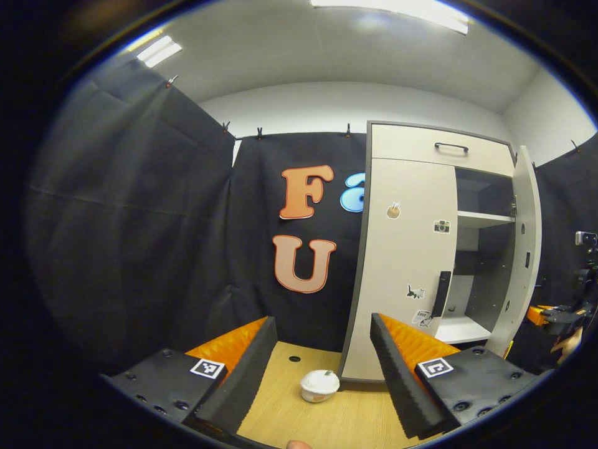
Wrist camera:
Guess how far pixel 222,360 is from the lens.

81 millimeters

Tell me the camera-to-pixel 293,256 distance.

1058 millimeters

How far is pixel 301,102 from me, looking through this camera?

1724 millimeters

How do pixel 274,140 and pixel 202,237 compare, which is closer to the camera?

pixel 202,237

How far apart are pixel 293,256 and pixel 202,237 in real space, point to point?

516 millimeters

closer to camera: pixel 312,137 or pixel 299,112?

pixel 312,137

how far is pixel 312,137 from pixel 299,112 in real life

840 millimeters

